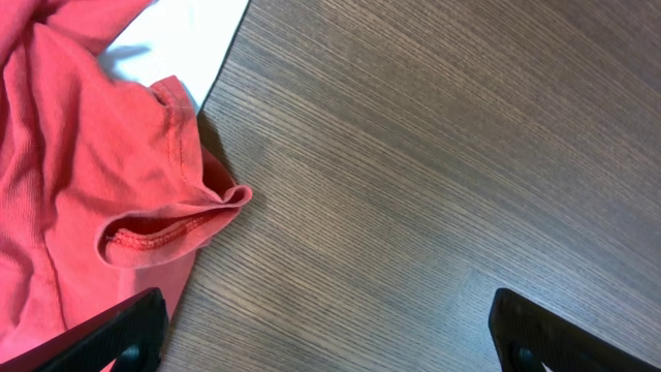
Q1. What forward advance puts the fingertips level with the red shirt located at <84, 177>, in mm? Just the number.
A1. 85

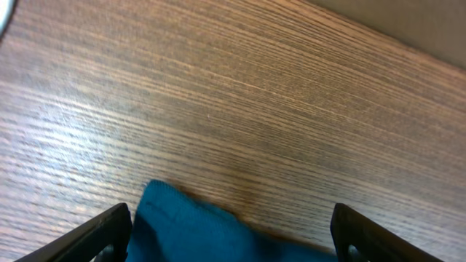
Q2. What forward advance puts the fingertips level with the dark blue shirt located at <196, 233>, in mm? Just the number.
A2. 11

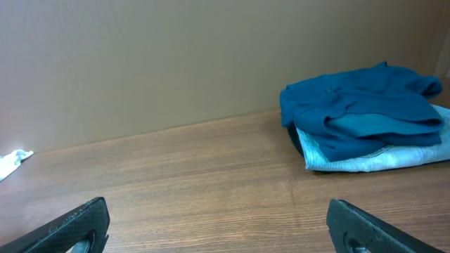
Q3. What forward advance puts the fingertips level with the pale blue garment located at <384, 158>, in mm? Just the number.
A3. 214

